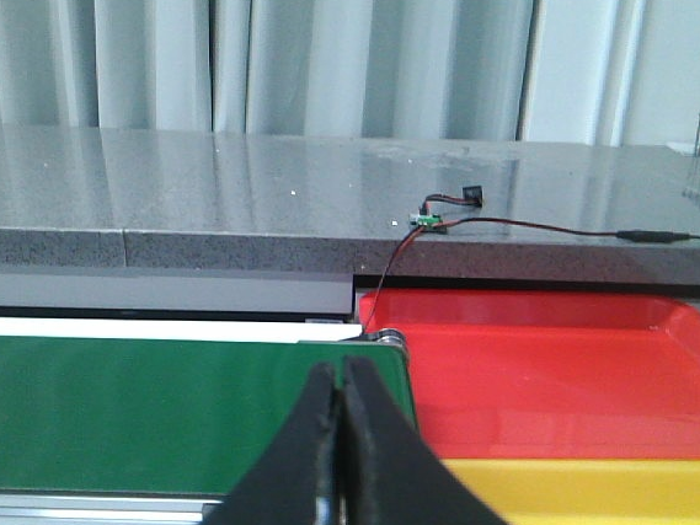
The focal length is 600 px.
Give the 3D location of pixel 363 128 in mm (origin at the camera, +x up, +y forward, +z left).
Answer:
(281, 1262, -28)

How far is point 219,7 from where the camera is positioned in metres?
1.161

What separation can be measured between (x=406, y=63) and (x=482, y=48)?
0.495 ft

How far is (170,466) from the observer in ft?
1.014

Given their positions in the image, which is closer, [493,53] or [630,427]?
[630,427]

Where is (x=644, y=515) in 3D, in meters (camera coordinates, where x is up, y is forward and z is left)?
(-0.153, 0.380, -0.178)

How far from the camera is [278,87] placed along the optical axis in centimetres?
123.4

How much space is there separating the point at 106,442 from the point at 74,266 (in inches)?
12.01

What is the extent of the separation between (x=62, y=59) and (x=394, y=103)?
66.9cm

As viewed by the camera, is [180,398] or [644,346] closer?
[180,398]

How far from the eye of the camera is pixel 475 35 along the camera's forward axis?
1184mm

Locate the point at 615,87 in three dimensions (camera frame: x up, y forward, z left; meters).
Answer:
(0.334, 1.166, -0.506)

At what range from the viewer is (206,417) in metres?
0.348

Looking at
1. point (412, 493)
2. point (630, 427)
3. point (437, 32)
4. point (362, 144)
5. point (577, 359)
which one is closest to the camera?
point (412, 493)

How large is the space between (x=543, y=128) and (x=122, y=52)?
84.7 cm

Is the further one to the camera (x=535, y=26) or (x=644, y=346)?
(x=535, y=26)

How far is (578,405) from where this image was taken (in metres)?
0.495

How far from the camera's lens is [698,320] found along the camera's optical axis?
57.7 cm

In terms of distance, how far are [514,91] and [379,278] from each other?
2.447ft

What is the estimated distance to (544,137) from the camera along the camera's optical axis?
120.7 cm

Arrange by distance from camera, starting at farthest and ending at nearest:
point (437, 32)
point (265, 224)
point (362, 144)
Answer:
point (437, 32) → point (362, 144) → point (265, 224)

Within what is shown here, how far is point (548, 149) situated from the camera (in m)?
1.103

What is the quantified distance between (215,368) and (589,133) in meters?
1.018
